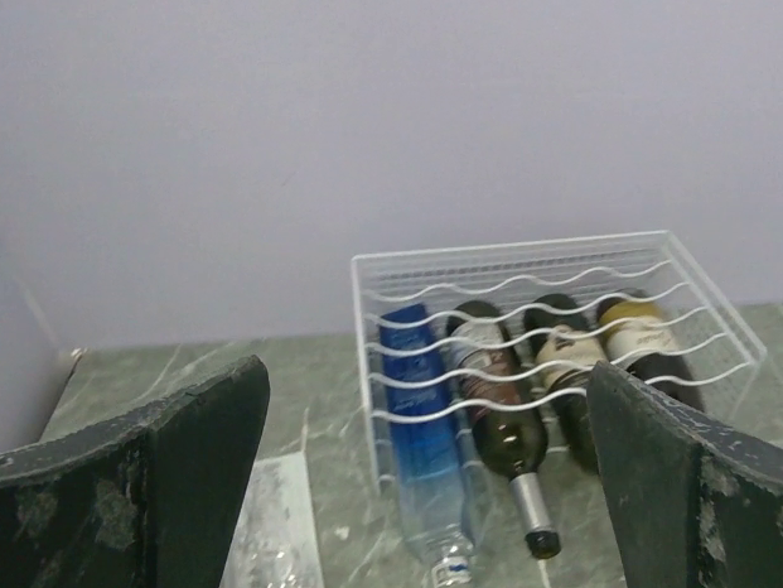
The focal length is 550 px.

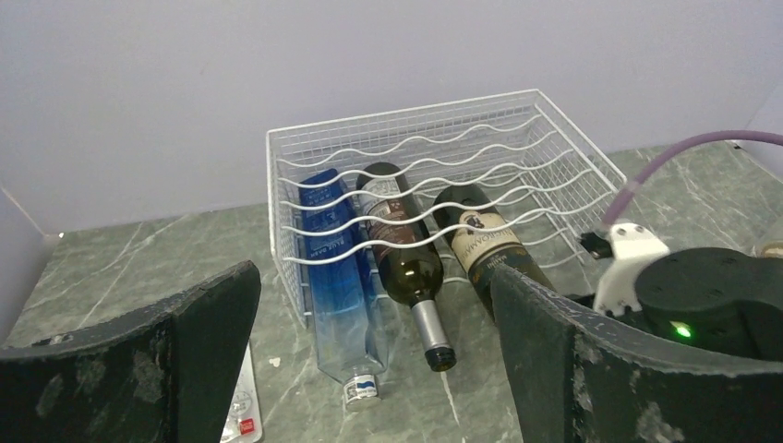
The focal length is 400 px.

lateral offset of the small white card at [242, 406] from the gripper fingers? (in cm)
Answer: left 14.6
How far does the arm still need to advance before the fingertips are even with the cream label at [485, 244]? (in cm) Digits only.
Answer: 17.2
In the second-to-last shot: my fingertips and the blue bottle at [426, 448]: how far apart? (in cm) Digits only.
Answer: 36.8
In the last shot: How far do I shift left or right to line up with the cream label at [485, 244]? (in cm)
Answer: right 10.5
